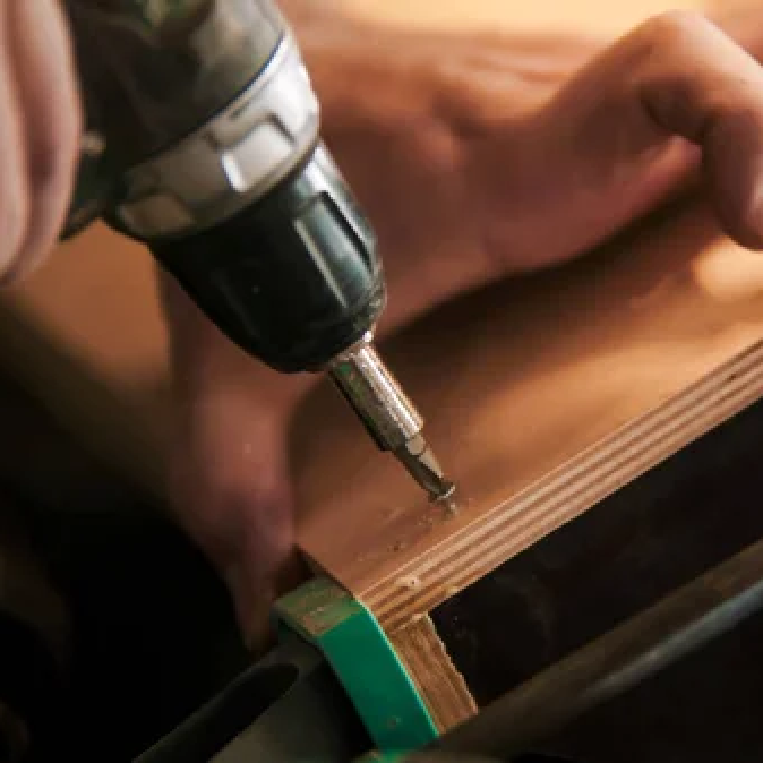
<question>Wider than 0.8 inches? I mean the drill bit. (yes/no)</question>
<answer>no</answer>
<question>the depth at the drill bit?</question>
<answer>14.5 inches</answer>
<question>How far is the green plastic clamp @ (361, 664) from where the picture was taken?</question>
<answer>14.0 inches</answer>
